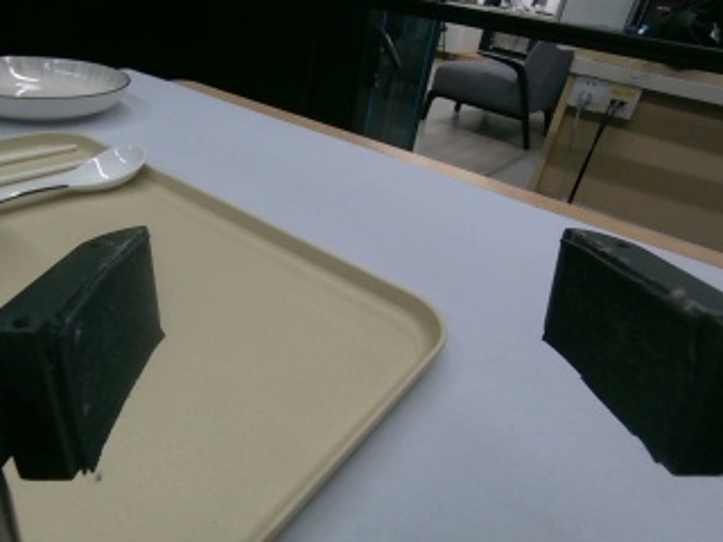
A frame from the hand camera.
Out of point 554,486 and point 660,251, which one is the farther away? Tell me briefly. point 660,251
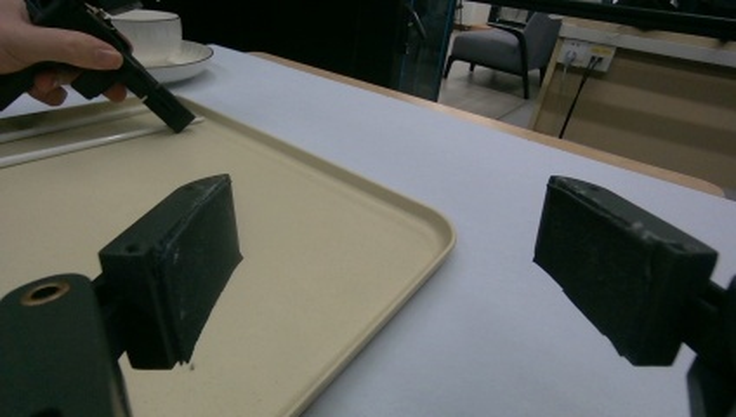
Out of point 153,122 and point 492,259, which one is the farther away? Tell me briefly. point 153,122
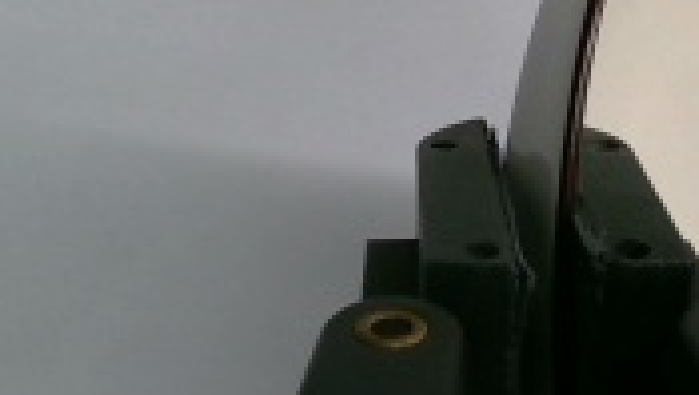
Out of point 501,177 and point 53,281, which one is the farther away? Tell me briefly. point 53,281
